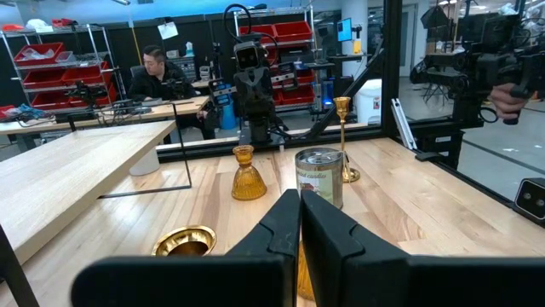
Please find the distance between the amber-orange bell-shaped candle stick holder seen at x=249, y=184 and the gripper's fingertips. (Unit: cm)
40.7 centimeters
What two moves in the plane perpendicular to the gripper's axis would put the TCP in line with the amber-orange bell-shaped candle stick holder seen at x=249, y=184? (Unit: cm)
left 5.9 centimeters and down 16.8 centimeters
